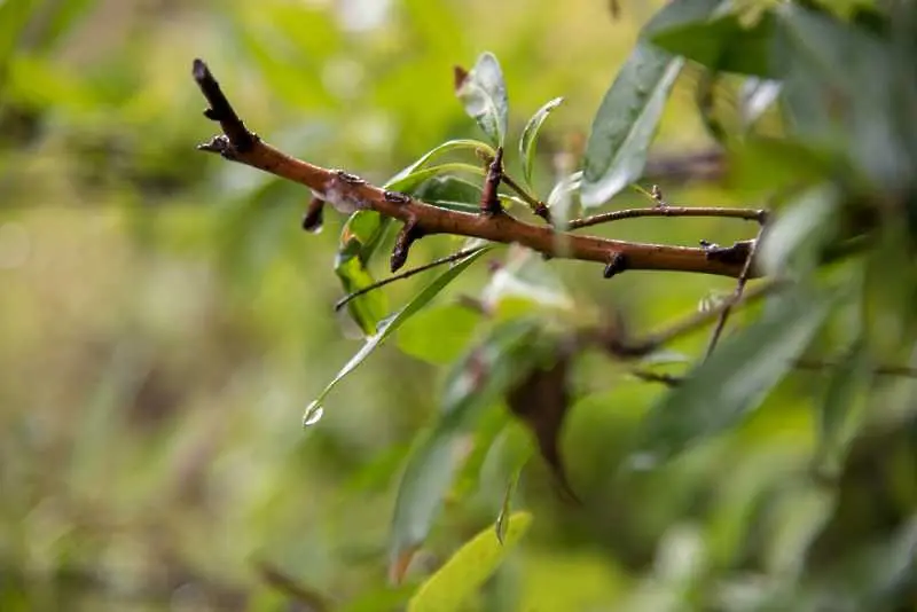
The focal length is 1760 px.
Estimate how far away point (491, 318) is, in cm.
57.7
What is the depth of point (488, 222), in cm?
42.4
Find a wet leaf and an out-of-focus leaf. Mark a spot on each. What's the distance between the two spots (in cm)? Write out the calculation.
Wet leaf: pixel (734, 376), depth ≈ 47.4 cm
Out-of-focus leaf: pixel (452, 431), depth ≈ 53.4 cm
Difference across the image ≈ 7.9 cm
Depth difference = 53.4 - 47.4 = 6.0 cm
Total distance = √(difference across the image² + depth difference²) = √(7.9² + 6.0²) = 9.9 cm
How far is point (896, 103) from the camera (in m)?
0.395
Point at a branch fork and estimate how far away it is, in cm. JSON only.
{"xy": [453, 220], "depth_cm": 42.3}
